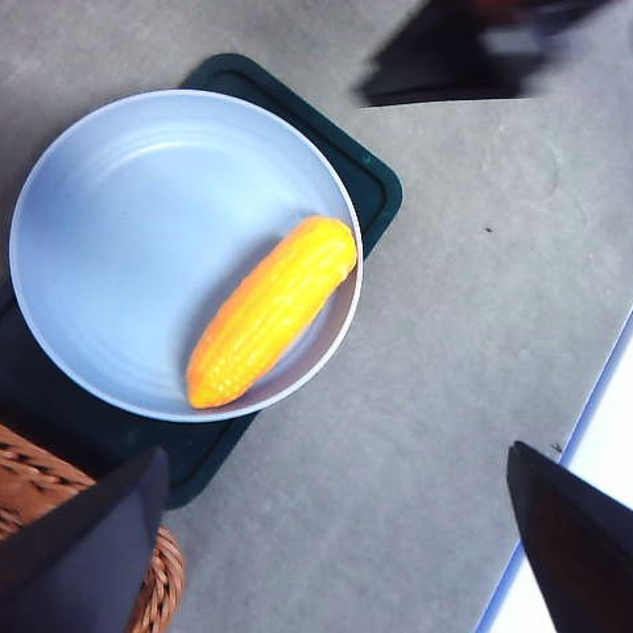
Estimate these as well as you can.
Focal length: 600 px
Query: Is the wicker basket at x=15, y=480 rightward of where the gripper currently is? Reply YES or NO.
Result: NO
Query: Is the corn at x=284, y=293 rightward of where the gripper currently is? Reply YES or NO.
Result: NO
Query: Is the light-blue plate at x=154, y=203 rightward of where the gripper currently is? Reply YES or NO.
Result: NO
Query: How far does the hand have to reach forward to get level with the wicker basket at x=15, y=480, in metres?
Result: 0.143 metres
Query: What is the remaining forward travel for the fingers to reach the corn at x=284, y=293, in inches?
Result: 9.0 inches
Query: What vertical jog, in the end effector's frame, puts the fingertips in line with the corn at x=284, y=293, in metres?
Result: down by 0.039 metres
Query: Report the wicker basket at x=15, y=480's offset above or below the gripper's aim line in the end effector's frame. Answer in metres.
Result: down by 0.107 metres
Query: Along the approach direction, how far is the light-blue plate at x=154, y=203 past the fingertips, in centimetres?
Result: 28.0 centimetres
